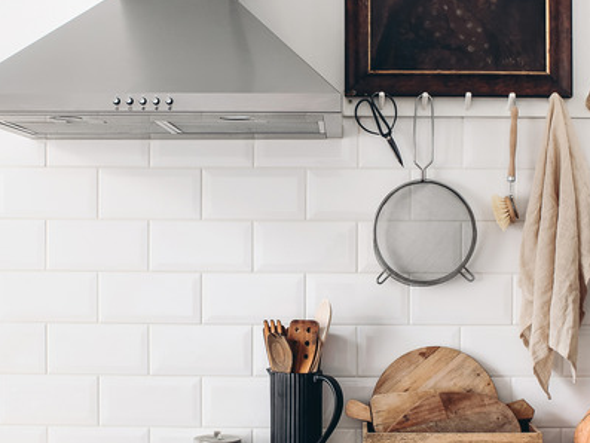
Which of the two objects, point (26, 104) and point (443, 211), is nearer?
point (26, 104)

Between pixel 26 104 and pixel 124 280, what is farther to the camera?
pixel 124 280

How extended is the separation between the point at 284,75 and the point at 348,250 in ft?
1.65

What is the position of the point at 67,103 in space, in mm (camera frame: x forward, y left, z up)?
(1373, 369, 191)

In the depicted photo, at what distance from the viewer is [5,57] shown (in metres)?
1.84

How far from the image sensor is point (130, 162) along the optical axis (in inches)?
71.1

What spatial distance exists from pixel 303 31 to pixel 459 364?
78 cm

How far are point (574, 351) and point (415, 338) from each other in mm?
324

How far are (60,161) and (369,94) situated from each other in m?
0.68

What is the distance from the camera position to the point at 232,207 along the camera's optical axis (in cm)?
179

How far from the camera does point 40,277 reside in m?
1.81

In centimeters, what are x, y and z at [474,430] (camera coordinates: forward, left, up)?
(162, -35, -41)

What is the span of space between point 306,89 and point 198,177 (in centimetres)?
51

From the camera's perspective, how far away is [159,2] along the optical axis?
5.19 feet

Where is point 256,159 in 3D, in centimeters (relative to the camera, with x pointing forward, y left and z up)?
(179, 8, 13)

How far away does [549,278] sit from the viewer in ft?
5.40

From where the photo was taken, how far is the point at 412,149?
177 centimetres

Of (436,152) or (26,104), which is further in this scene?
(436,152)

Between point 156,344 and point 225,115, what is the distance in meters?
0.61

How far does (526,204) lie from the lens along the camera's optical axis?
176cm

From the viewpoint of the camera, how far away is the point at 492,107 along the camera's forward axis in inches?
69.4
